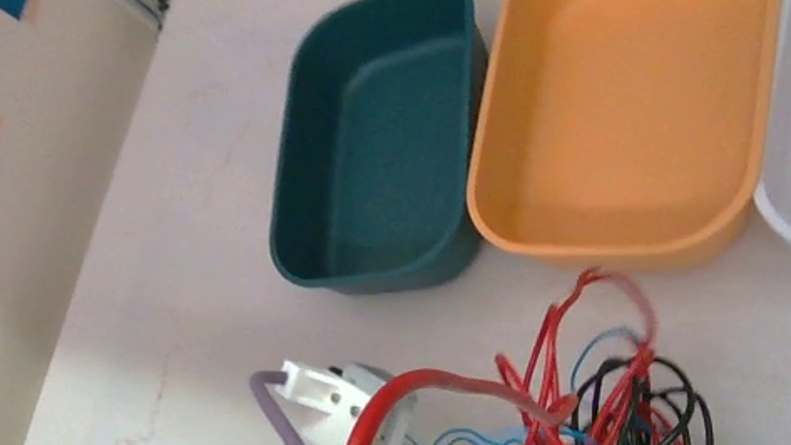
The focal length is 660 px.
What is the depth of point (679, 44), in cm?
43.5
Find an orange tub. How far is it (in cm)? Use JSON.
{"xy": [622, 136], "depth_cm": 44.2}
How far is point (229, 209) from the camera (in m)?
0.650
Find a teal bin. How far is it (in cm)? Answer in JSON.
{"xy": [368, 214], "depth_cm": 54.8}
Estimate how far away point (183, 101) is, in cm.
74.4
